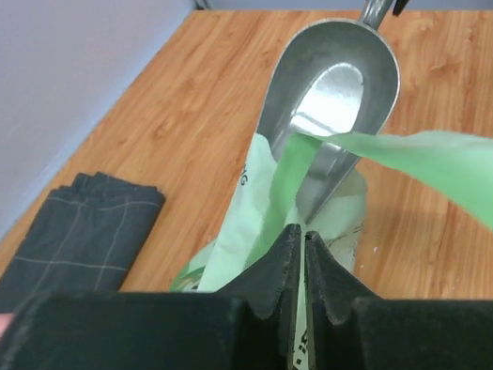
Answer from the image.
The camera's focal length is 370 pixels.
Prompt: State the lateral offset of the scoop near (335, 78) with respect to the gripper tips.
1. 2.1cm left
2. 2.1cm right
Response: 2

Prompt: How far must you still advance to be level with the scoop near (335, 78)?
1. 14.9cm
2. 7.4cm
3. 3.7cm
Response: 1

